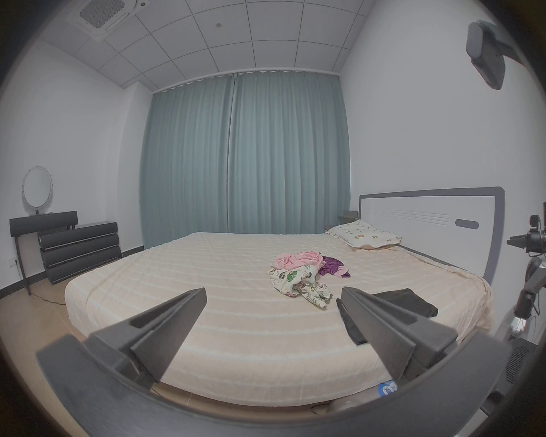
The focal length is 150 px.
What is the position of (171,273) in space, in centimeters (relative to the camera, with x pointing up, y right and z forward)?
(-27.4, -50.1, 62.2)

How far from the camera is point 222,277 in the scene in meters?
0.643

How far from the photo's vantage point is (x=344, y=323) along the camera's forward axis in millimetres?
337

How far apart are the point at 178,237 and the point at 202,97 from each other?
2221 mm

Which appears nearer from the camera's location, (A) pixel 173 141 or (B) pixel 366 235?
(B) pixel 366 235

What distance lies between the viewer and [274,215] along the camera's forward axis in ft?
6.408

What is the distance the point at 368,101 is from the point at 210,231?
2579mm

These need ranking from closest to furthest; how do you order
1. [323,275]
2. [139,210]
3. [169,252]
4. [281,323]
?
[281,323]
[323,275]
[169,252]
[139,210]

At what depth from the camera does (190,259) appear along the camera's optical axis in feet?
2.694

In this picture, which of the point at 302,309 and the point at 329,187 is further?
the point at 329,187

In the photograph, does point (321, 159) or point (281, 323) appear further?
point (321, 159)

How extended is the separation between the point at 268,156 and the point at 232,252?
1.386 meters

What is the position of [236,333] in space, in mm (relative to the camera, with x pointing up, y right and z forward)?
(-307, -94, 326)

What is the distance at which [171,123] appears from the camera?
1829mm

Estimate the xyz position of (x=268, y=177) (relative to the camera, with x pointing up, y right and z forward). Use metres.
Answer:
(0.545, -0.048, 1.902)

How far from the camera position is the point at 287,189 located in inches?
75.51

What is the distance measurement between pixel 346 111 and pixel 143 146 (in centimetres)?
332.0

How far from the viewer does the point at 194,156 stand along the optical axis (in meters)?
1.885

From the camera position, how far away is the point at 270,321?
0.383 metres

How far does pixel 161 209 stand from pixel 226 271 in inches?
78.47

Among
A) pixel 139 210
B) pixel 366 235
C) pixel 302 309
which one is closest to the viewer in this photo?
pixel 302 309

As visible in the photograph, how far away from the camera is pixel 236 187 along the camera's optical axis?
192.1cm

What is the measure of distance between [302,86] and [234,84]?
103.8 centimetres
